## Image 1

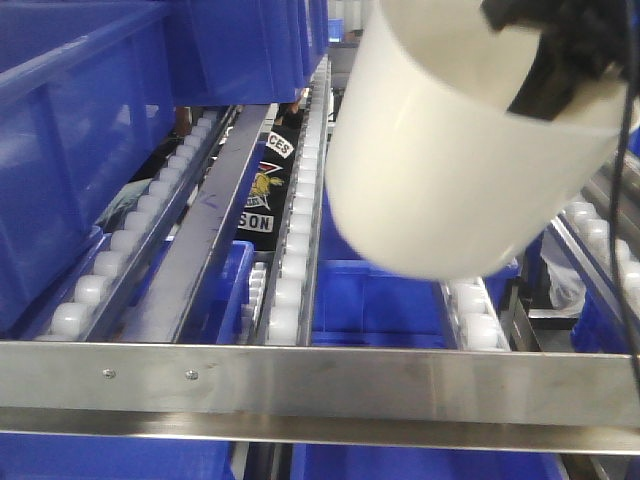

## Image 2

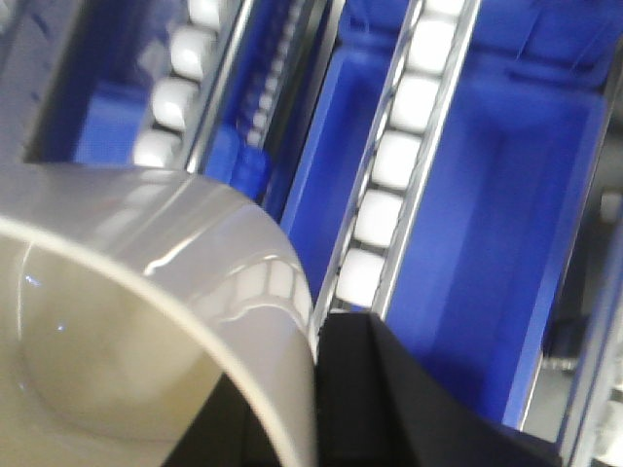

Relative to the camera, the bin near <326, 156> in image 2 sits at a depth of 72 cm.
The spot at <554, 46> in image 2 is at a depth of 56 cm.
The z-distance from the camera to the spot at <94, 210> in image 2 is 9 cm.
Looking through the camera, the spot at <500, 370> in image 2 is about 65 cm away.
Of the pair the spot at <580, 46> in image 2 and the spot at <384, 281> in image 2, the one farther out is the spot at <580, 46> in image 2.
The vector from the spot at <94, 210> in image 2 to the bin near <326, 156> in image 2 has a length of 65 cm.
